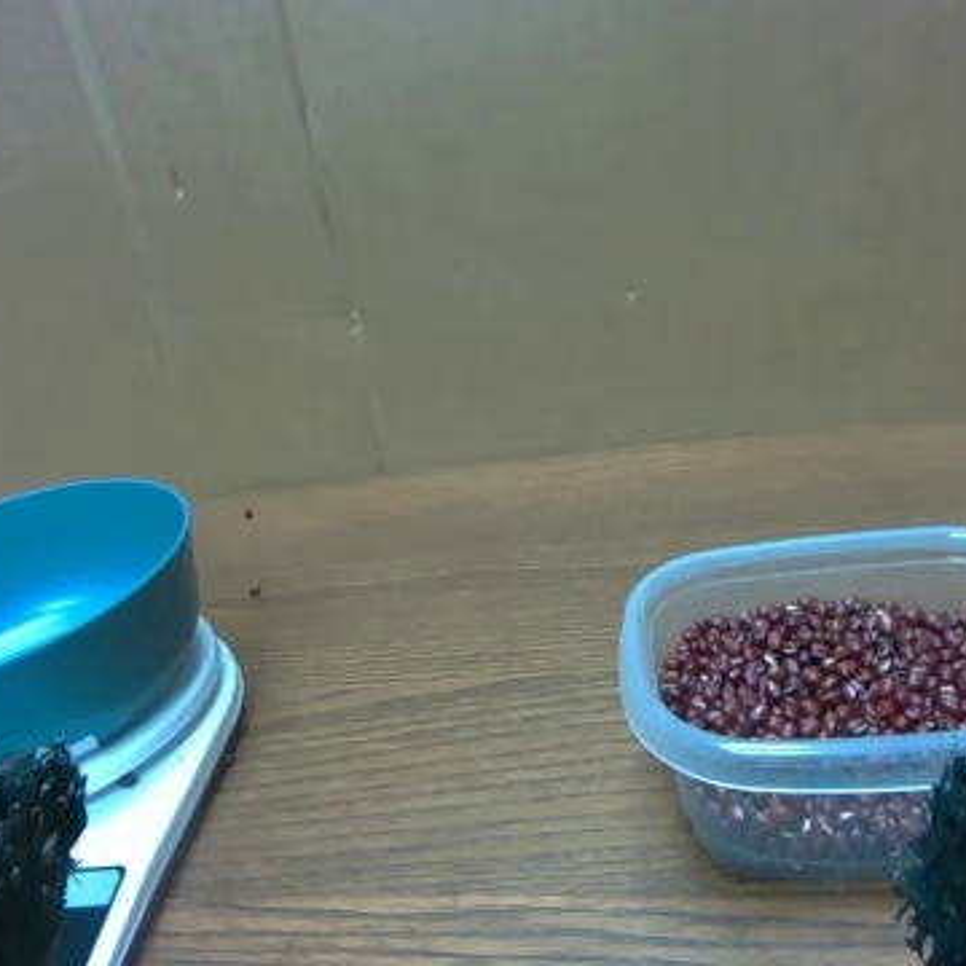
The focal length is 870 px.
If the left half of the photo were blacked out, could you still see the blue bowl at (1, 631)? no
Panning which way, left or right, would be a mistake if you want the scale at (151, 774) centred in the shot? right
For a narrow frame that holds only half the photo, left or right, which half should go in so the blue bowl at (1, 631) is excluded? right
